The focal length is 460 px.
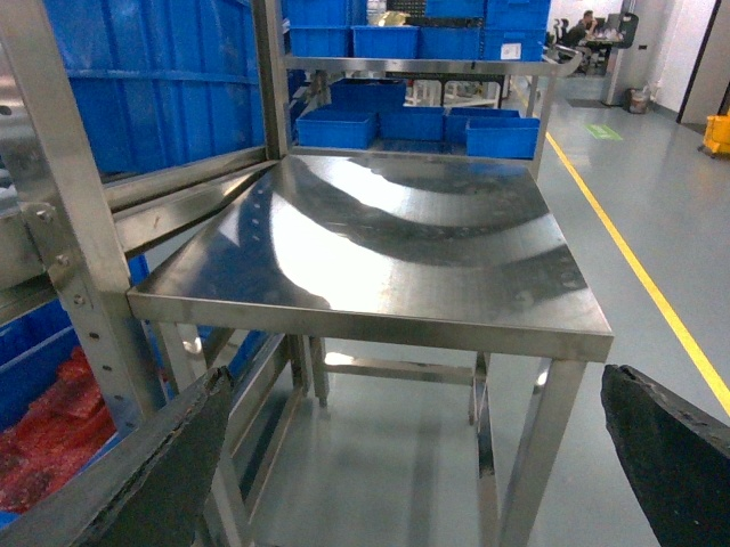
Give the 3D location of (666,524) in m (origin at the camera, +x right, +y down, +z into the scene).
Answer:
(0.053, 0.043, 0.081)

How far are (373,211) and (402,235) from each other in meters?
0.11

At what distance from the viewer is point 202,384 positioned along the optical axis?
9.2 cm

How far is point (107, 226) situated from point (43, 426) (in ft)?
1.97

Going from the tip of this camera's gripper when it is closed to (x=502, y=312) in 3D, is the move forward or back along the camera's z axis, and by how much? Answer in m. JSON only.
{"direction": "forward", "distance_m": 0.410}

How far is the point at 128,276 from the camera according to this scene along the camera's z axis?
1.819 feet

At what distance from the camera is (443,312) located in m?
0.51

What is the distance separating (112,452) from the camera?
7.5cm

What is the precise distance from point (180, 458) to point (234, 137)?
1.06 metres

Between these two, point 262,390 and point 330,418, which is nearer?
point 262,390

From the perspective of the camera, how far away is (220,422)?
9.6 cm

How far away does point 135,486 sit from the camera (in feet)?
0.23

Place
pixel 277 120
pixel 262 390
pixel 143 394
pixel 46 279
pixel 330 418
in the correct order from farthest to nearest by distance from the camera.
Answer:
pixel 330 418
pixel 262 390
pixel 277 120
pixel 143 394
pixel 46 279

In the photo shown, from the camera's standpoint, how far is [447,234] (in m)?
0.71

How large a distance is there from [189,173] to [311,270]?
0.34 metres

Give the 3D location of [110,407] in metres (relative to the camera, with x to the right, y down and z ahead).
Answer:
(-0.348, 0.167, 0.608)

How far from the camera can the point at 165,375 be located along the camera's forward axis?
0.66 m

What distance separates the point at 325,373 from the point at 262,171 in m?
0.68

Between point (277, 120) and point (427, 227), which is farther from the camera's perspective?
point (277, 120)

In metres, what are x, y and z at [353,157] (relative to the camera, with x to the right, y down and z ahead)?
(-0.043, -0.289, 1.057)

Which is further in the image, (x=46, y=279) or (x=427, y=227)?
(x=427, y=227)

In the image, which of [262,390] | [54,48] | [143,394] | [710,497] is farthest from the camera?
[262,390]

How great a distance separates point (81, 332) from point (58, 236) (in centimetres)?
12.9

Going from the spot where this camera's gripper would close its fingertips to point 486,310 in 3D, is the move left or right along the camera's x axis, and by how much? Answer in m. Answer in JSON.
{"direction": "right", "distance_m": 0.121}

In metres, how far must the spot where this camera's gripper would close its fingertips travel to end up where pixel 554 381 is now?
0.48

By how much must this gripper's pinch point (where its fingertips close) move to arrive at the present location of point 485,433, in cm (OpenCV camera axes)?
(27.5, 35.5, 103.7)

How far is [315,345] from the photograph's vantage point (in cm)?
135.0
